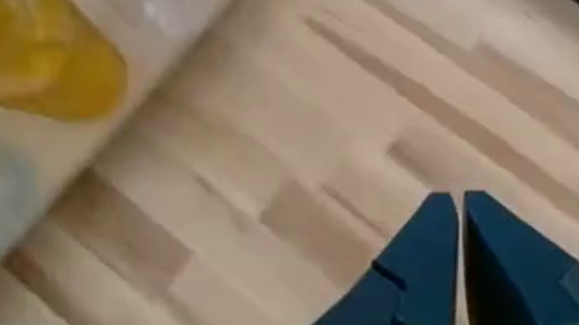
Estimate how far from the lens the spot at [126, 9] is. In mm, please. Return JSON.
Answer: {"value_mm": 420}
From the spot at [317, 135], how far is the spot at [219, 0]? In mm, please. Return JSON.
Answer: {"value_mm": 118}
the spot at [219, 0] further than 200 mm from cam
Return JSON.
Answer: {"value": true}
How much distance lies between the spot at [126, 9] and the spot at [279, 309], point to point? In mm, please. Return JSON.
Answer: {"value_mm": 233}
